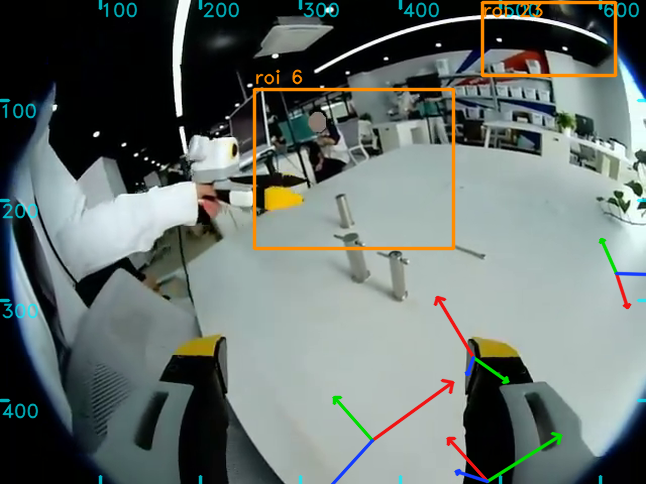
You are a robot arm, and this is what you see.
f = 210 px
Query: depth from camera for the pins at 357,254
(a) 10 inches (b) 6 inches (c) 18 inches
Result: a
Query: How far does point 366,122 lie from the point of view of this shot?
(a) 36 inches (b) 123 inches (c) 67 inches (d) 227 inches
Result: b
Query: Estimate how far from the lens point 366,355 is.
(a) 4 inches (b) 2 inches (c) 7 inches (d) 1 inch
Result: c
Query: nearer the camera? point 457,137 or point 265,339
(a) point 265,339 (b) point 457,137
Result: a
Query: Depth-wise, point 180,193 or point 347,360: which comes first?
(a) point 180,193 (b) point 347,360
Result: b
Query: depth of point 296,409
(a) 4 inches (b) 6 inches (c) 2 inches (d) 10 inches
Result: b
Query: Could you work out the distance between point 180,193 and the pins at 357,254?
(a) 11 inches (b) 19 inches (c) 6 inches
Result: a
